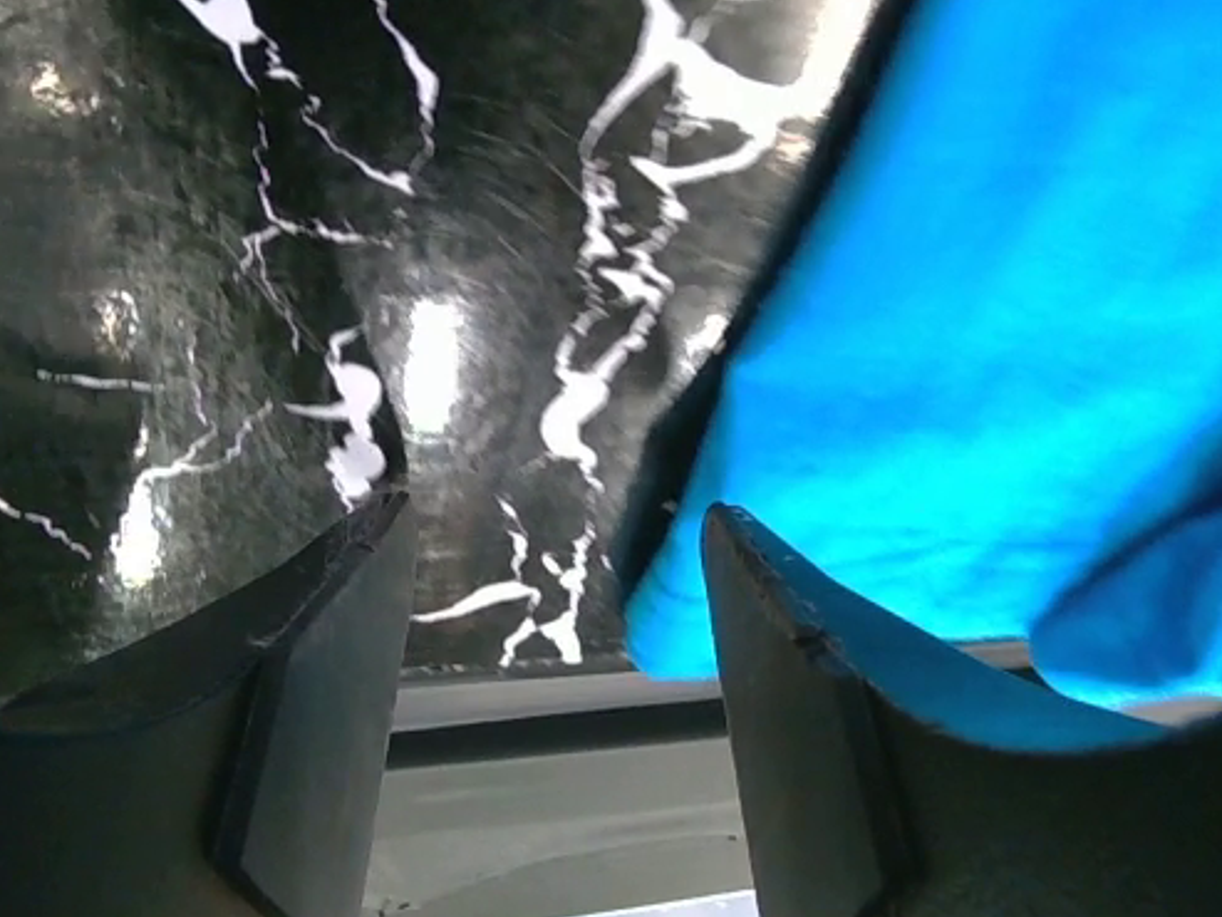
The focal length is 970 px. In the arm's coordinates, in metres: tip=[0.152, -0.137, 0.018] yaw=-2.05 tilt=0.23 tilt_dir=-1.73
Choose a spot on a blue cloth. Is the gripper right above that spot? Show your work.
Blue cloth: at (1044, 380)
Going straight down, the gripper lands at: (543, 468)
Gap right in the picture ≈ 0.080 m
Gap up in the picture ≈ 0.013 m
Picture right, in the arm's axes = (cos(yaw), sin(yaw)) = (cos(-2.05), sin(-2.05)) = (-0.461, -0.887)
Picture up, in the arm's axes = (-sin(yaw), cos(yaw)) = (0.887, -0.461)
Move = gap right * picture right + gap up * picture up = 0.080 * (-0.461, -0.887) + 0.013 * (0.887, -0.461) = (-0.025, -0.077) m
New position = tip + move = (0.152, -0.137) + (-0.025, -0.077) = (0.127, -0.214) m
Length of the move = sqrt((-0.025)^2 + (-0.077)^2) = 0.081 m
Lined up (within 0.02 m)? 0.081 >= 0.02, so no
